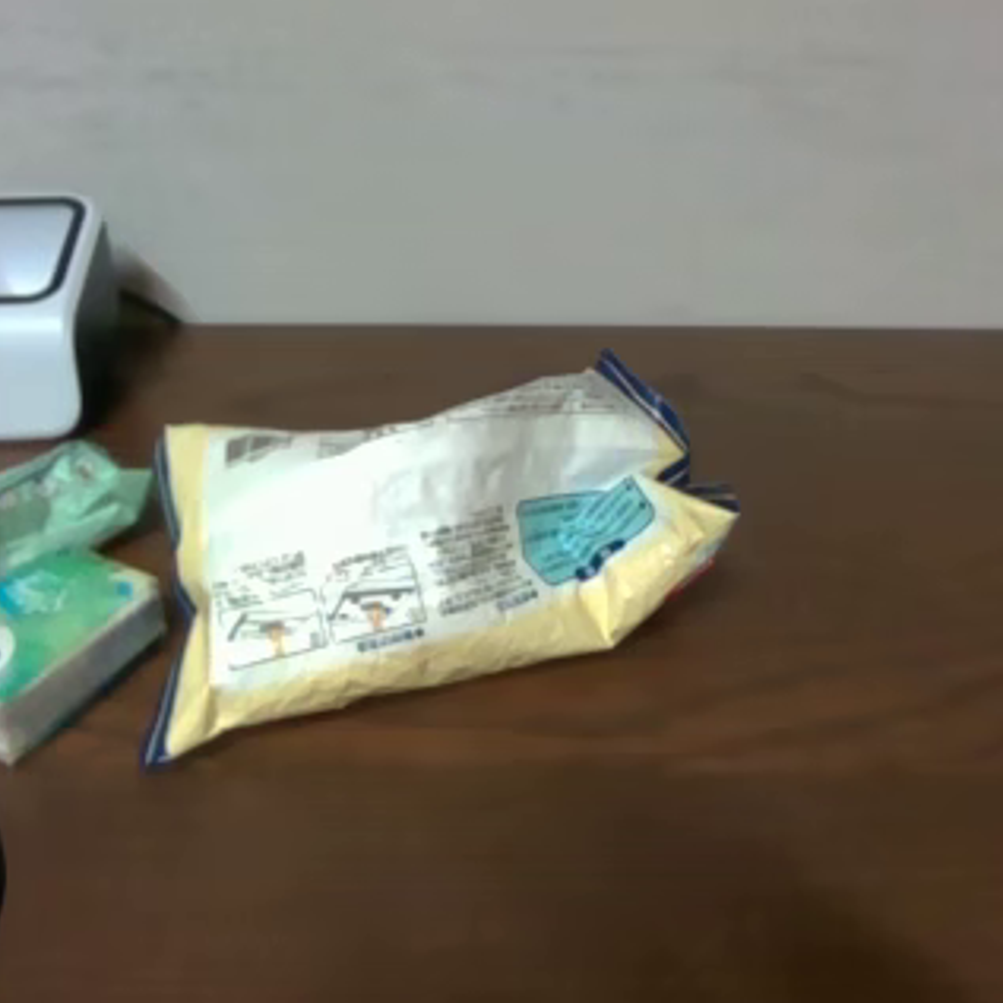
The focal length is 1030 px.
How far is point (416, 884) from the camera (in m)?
0.28
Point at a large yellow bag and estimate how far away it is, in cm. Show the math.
Location: (444, 548)
Opposite edges: (178, 592), (687, 460)
Size in pixels = √((687 - 178)² + (592 - 460)²) = 526 px
True size ≈ 17.9 cm
Distance = focal length · true size / size in pixels = 1030 · 17.9 / 526 = 35.1 cm
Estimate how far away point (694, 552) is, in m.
0.35
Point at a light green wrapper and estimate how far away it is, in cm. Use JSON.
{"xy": [58, 501], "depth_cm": 39.4}
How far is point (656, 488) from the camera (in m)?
0.35
